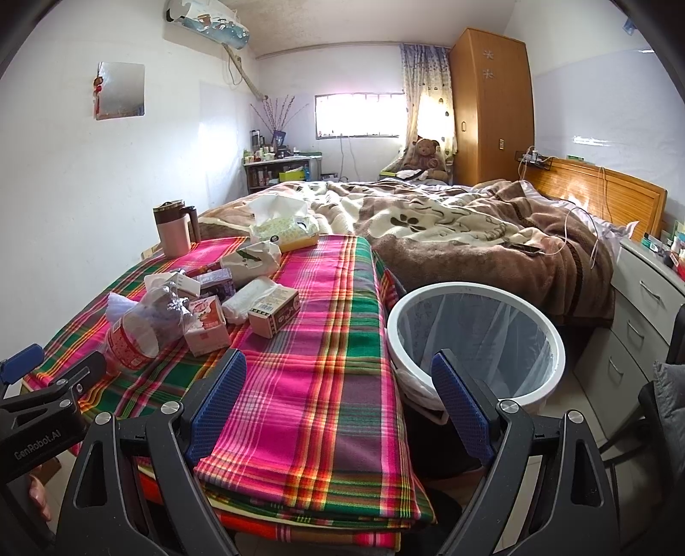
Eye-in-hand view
Relative to the camera, point <378, 500> sits at a depth of 13.3 cm.
Depth-wise, point <426, 167> exceeds point <538, 391> by 215.1 cm.
In the comparison between point <340, 98> and point <486, 429>, the closer to the camera is point <486, 429>.
The estimated distance from point <538, 391> to point <143, 267> is 75.5 cm.
The distance from the camera to point <249, 137> is 235.9 cm.
Measured from the camera, point <143, 267> is 51.5 cm away.
A straight line from point <249, 137> to point <426, 167> would be 184.0 cm long.
